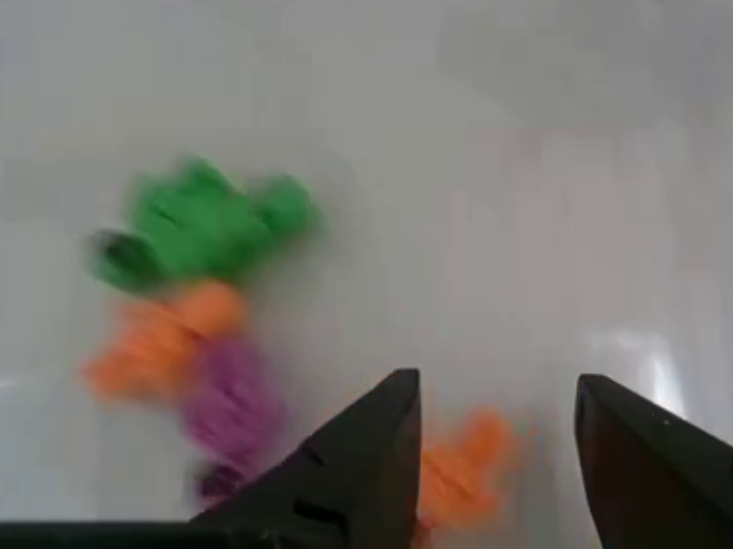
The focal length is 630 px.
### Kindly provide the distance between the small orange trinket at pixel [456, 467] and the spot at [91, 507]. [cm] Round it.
Approx. 9 centimeters

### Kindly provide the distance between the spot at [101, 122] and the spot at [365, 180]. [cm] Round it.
Approx. 8 centimeters

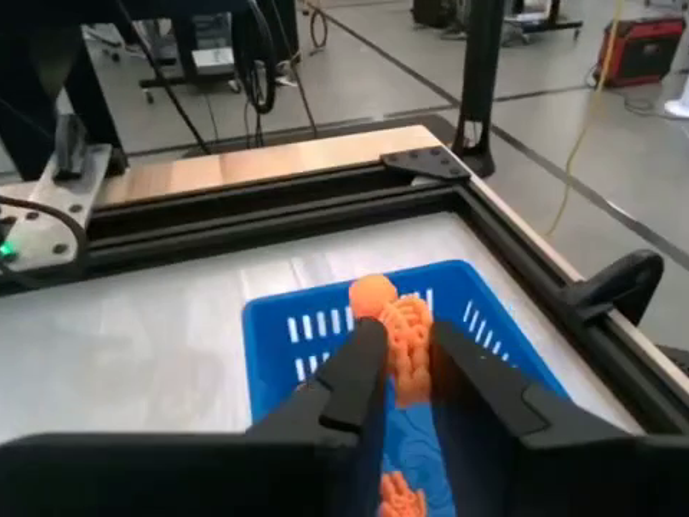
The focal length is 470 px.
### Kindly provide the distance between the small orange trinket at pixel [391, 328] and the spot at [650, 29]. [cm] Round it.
Approx. 349 centimeters

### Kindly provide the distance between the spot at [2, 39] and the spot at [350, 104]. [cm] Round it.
Approx. 238 centimeters

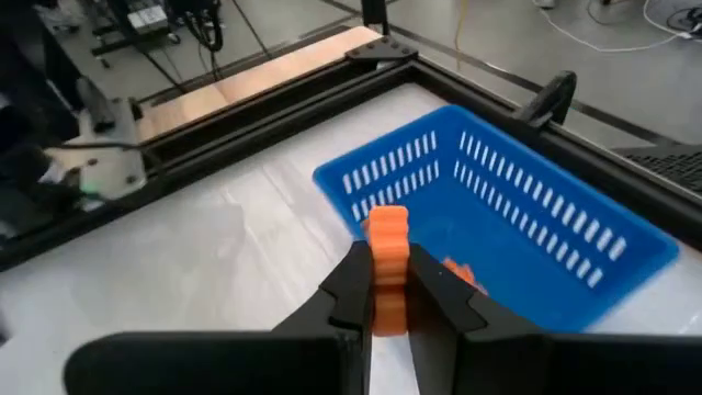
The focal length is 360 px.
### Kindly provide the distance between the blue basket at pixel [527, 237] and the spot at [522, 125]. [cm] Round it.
Approx. 10 centimeters

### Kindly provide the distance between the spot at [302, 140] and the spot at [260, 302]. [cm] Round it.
Approx. 16 centimeters

